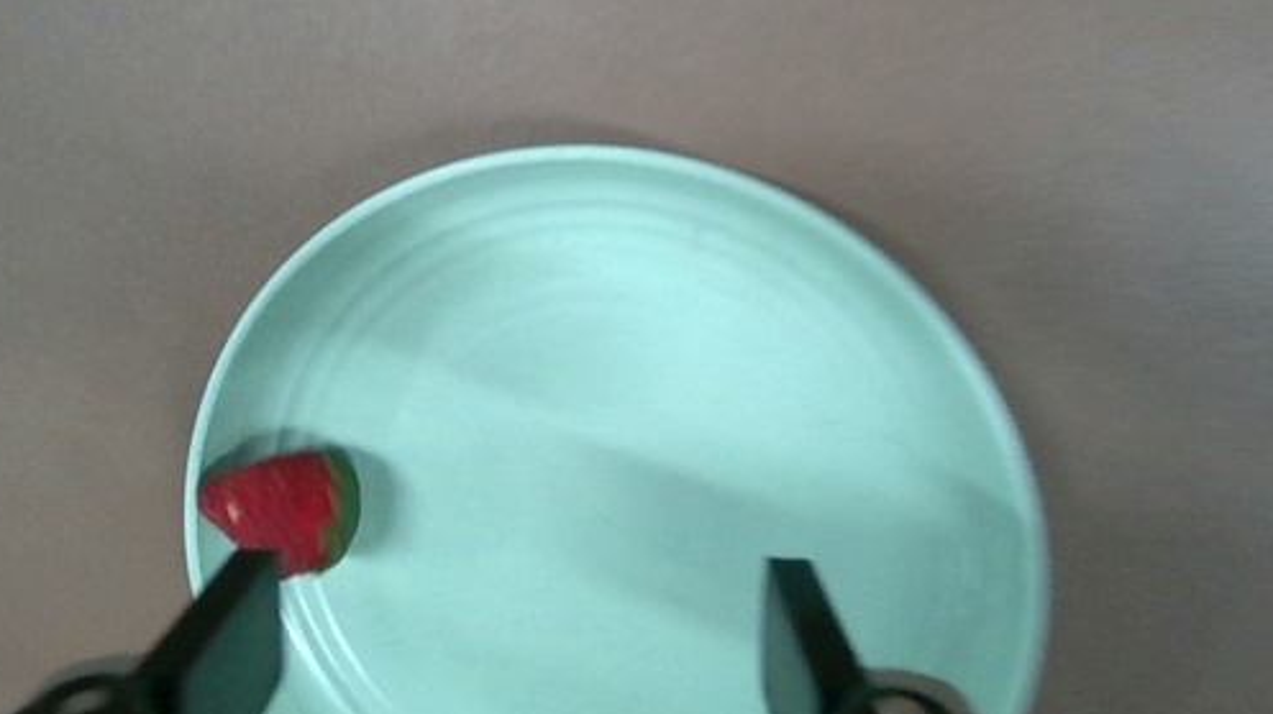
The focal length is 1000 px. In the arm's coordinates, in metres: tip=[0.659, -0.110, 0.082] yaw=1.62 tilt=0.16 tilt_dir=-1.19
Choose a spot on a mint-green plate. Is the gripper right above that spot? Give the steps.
Mint-green plate: at (613, 374)
Going straight down, the gripper lands at: (594, 456)
Error right in the picture ≈ 0.005 m
Error up in the picture ≈ 0.021 m
Picture right, in the arm's axes = (cos(yaw), sin(yaw)) = (cos(1.62), sin(1.62)) = (-0.049, 0.999)
Picture up, in the arm's axes = (-sin(yaw), cos(yaw)) = (-0.999, -0.049)
Move = error right × picture right + error up × picture up = 0.005 × (-0.049, 0.999) + 0.021 × (-0.999, -0.049) = (-0.021, 0.004) m
Goal = tip + move = (0.659, -0.110) + (-0.021, 0.004) = (0.638, -0.106) m
Distance to move = √((-0.021)² + 0.004²) = 0.021 m
Lined up (within 0.02 m)? 0.021 ≥ 0.02, so no
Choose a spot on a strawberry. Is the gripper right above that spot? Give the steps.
Strawberry: at (288, 502)
Going straight down, the gripper lands at: (594, 456)
Error right in the picture ≈ -0.074 m
Error up in the picture ≈ -0.008 m
Picture right, in the arm's axes = (cos(yaw), sin(yaw)) = (cos(1.62), sin(1.62)) = (-0.049, 0.999)
Picture up, in the arm's axes = (-sin(yaw), cos(yaw)) = (-0.999, -0.049)
Move = error right × picture right + error up × picture up = -0.074 × (-0.049, 0.999) + (-0.008) × (-0.999, -0.049) = (0.012, -0.074) m
Goal = tip + move = (0.659, -0.110) + (0.012, -0.074) = (0.671, -0.184) m
Distance to move = √(0.012² + (-0.074)²) = 0.075 m
Lined up (within 0.02 m)? 0.075 ≥ 0.02, so no
